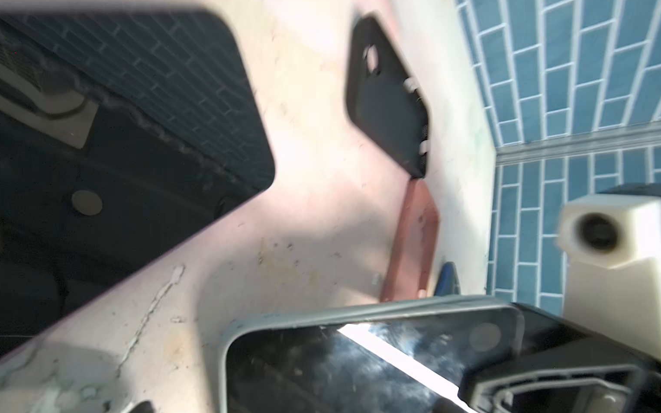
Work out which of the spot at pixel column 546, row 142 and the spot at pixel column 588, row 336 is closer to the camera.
spot at pixel column 588, row 336
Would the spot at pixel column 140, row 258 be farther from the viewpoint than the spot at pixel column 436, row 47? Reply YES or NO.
NO
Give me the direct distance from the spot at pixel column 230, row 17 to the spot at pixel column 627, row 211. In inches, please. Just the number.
7.5
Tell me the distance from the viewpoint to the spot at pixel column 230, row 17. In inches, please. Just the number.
5.4
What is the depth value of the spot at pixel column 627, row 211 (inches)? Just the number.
5.8
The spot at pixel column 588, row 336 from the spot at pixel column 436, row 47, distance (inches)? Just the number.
13.4
